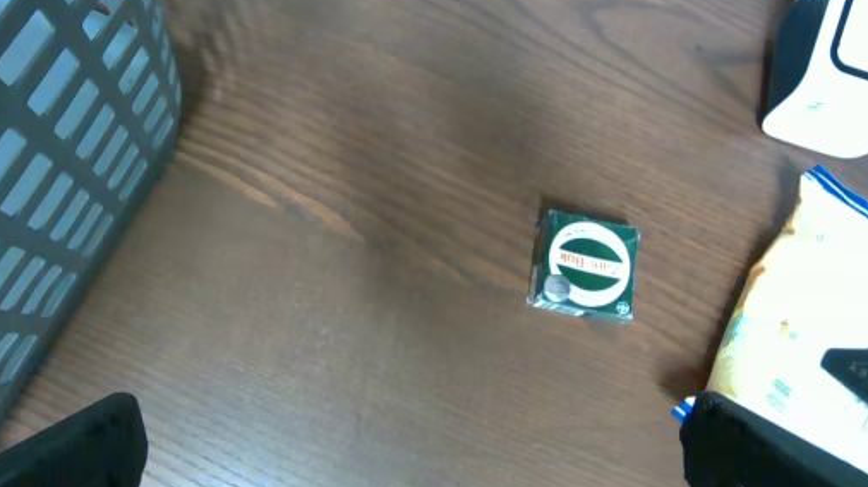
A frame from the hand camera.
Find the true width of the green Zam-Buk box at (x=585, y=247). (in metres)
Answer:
0.065 metres
